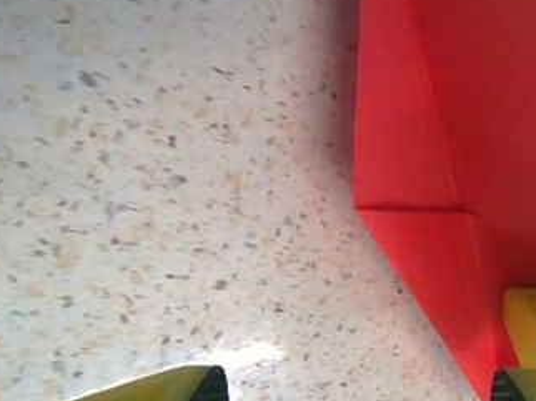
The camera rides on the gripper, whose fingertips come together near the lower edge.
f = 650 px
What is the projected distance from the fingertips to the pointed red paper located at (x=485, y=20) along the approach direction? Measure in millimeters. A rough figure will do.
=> Roughly 136 millimeters
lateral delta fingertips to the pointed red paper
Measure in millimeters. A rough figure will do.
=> 39 millimeters to the right
